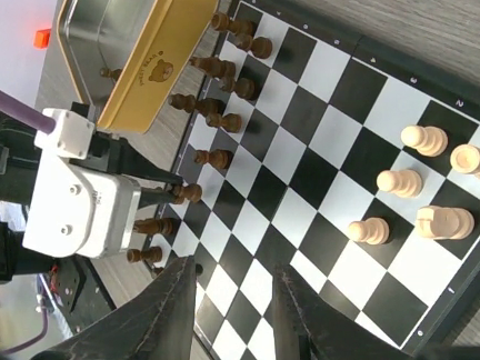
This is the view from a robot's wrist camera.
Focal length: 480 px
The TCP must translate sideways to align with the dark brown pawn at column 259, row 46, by 1.6 cm right.
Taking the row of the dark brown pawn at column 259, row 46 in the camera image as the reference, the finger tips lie below it.
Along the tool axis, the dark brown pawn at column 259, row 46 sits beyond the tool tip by 24.1 cm.
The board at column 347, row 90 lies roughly 19.7 cm from the fingertips.
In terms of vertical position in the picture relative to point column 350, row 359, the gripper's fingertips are further up.
